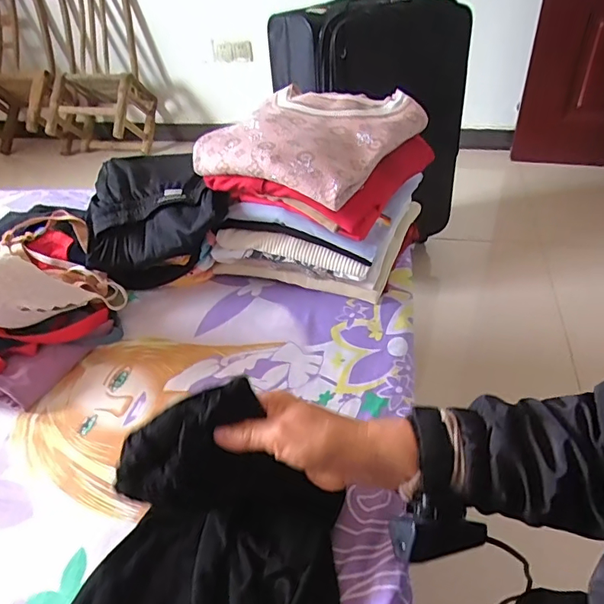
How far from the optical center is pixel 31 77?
7.137 ft

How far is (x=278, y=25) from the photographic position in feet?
3.537

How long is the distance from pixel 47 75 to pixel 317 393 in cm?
214.5

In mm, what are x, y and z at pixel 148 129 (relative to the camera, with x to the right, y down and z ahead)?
(-704, -791, 2274)

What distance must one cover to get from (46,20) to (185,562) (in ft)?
7.841

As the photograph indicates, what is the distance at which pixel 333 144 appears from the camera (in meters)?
0.599

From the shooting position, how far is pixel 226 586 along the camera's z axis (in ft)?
1.332

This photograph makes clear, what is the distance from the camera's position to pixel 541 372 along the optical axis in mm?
1427

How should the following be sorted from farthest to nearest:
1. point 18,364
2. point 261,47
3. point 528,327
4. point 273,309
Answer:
point 261,47 → point 528,327 → point 273,309 → point 18,364

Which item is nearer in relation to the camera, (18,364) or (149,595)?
(149,595)

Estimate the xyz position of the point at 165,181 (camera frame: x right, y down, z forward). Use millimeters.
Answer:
(-198, -175, 723)

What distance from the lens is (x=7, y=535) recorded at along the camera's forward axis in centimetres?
45.9

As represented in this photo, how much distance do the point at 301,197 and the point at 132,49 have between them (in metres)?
1.939

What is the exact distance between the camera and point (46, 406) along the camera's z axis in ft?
1.863

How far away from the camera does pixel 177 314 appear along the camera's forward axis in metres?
0.692

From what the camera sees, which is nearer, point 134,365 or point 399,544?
point 399,544

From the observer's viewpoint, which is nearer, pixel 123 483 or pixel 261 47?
pixel 123 483

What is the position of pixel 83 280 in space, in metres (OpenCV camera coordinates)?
(-0.301, -0.030, 0.685)

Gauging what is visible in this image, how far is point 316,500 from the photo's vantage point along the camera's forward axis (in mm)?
438

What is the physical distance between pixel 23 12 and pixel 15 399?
216.9 centimetres

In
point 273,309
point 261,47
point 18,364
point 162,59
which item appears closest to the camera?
point 18,364

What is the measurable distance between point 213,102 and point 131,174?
1.834 meters

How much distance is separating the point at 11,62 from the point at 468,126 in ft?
6.545
